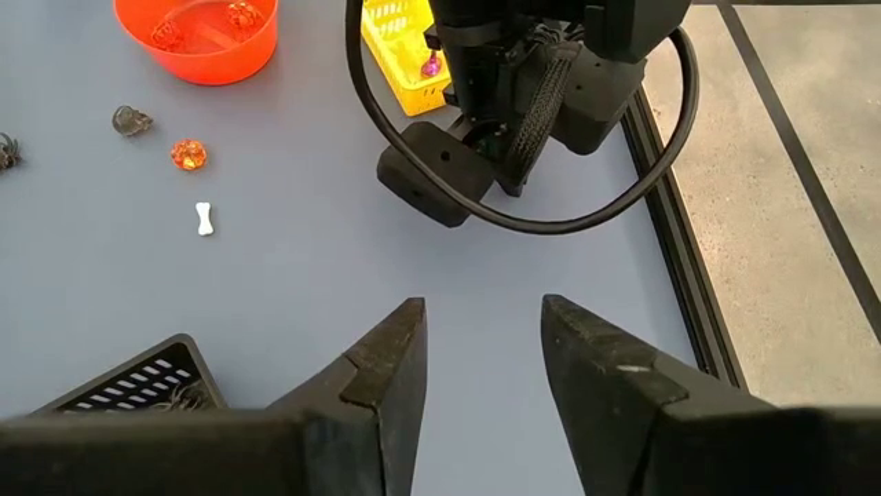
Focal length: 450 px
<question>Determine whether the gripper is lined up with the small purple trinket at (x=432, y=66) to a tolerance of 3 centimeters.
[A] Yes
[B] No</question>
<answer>[B]</answer>
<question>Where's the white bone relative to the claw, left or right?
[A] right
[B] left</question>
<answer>[B]</answer>
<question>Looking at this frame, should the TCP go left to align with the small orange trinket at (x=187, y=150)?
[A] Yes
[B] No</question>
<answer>[A]</answer>
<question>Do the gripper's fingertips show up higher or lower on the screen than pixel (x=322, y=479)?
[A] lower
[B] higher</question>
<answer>[B]</answer>
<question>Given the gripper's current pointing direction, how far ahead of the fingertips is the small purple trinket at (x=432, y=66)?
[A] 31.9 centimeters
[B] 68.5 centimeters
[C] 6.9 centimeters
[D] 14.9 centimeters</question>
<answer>[A]</answer>
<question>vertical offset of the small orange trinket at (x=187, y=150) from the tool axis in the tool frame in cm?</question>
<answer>0.5 centimeters up.</answer>
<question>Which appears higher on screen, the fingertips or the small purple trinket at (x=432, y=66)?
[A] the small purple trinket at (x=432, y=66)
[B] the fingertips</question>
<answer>[A]</answer>
